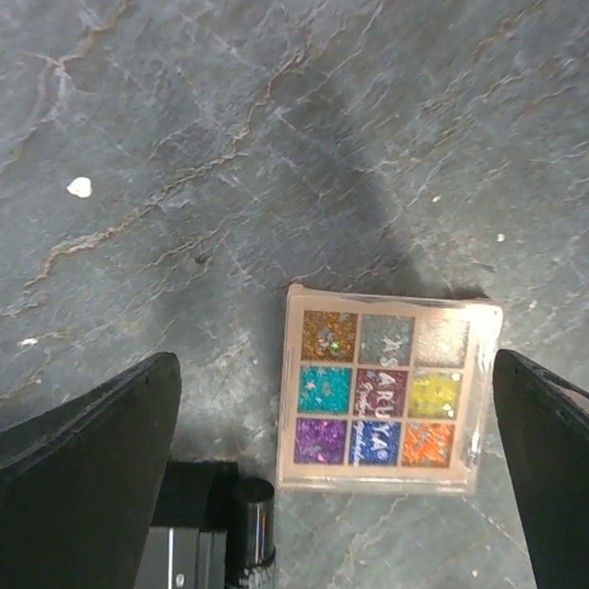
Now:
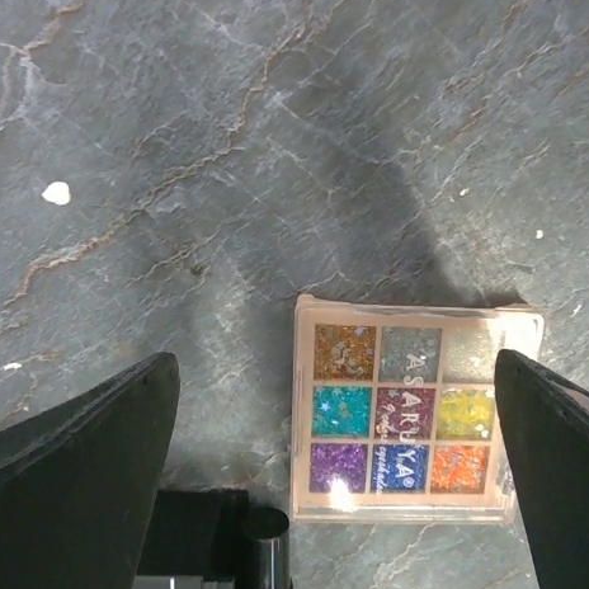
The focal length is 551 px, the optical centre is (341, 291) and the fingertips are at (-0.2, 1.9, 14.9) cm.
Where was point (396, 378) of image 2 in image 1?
[374, 361]
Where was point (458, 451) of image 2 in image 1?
[427, 428]
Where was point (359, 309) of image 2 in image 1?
[344, 296]
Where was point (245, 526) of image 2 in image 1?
[235, 493]
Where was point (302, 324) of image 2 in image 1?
[293, 310]
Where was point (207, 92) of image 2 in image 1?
[217, 104]
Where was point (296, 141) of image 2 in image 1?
[292, 150]
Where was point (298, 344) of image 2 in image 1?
[288, 328]
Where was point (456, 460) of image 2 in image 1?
[425, 436]
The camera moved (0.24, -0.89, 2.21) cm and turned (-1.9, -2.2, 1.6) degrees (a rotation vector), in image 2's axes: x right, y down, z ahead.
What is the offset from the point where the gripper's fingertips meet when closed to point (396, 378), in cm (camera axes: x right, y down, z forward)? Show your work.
Match in image 1: (374, 361)
Lens distortion: small
Without the rotation = (374, 361) rotated by (1.9, 2.2, -1.6) degrees = (397, 341)
Parallax in y = 341 − 378 = -37 px
Pixels from centre = 341 − 291 = 50 px
Depth = (focal length × move down − pixels from centre × move ahead) ÷ parallax = (551 × (-0.89) − 50 × 2.21) ÷ (-37) = (-490.39 − 110.5) ÷ (-37) = -600.89 ÷ (-37) = 16.2 cm
Right of the camera = (x − centre x) × depth ÷ focal length = (396 − 341) × 16.2 ÷ 551 = 1.6 cm
Down from the camera = (y − centre y) × depth ÷ focal length = (378 − 291) × 16.2 ÷ 551 = 2.6 cm
From the fingertips = (right, down, depth) − fingertips = (1.6, 2.6, 16.2) − (-0.2, 1.9, 14.9) = (1.8, 0.7, 1.3) cm
Between the fingers? maybe
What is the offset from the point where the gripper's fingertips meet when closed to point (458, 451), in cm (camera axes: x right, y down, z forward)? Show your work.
Match in image 1: (427, 428)
Lens distortion: small
Without the rotation = (427, 428) rotated by (1.9, 2.2, -1.6) degrees = (452, 407)
Parallax in y = 407 − 451 = -44 px
Pixels from centre = 407 − 291 = 116 px
Depth = (focal length × move down − pixels from centre × move ahead) ÷ parallax = (551 × (-0.89) − 116 × 2.21) ÷ (-44) = (-490.39 − 256.36) ÷ (-44) = -746.75 ÷ (-44) = 17.0 cm
Right of the camera = (x − centre x) × depth ÷ focal length = (458 − 341) × 17.0 ÷ 551 = 3.6 cm
Down from the camera = (y − centre y) × depth ÷ focal length = (451 − 291) × 17.0 ÷ 551 = 4.9 cm
From the fingertips = (right, down, depth) − fingertips = (3.6, 4.9, 17.0) − (-0.2, 1.9, 14.9) = (3.8, 3.0, 2.1) cm
Between the fingers? no
